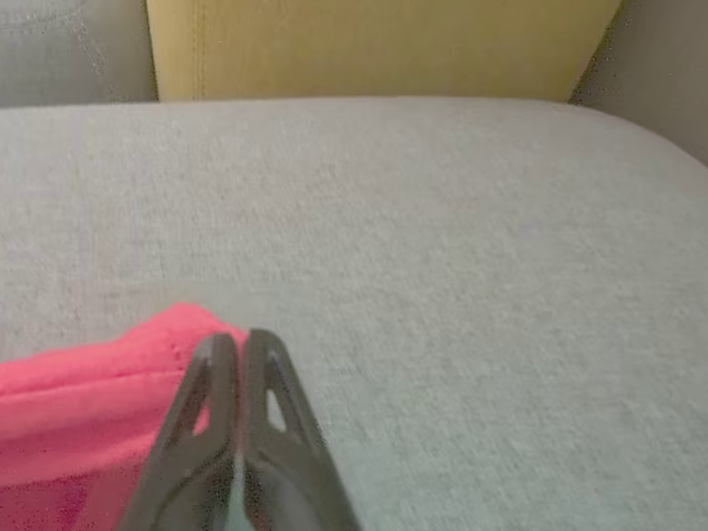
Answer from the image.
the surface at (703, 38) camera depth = 17.0 in
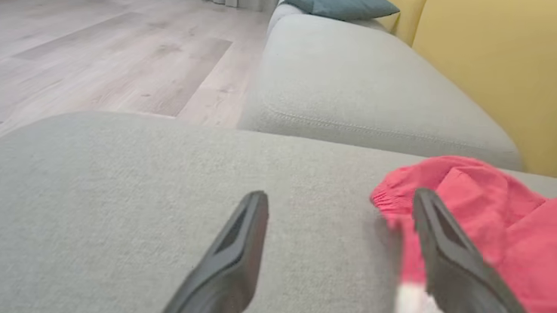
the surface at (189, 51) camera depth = 80.5 in
